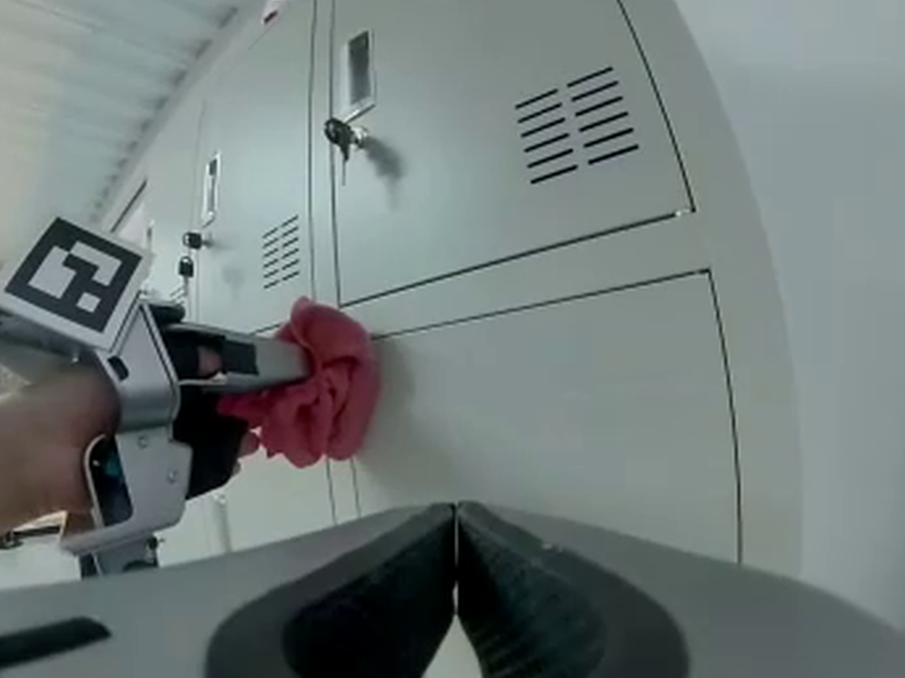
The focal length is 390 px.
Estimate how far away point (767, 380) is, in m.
0.159
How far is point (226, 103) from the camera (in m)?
0.491
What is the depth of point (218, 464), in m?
0.223
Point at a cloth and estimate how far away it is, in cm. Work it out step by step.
Position in the image: (304, 422)
Endpoints: (267, 454), (362, 331)
Size in the image = √((362 − 267)² + (454 − 331)²) = 155 px
True size ≈ 11.0 cm
Depth = focal length × true size / size in the image = 390 × 11.0 / 155 = 27.7 cm
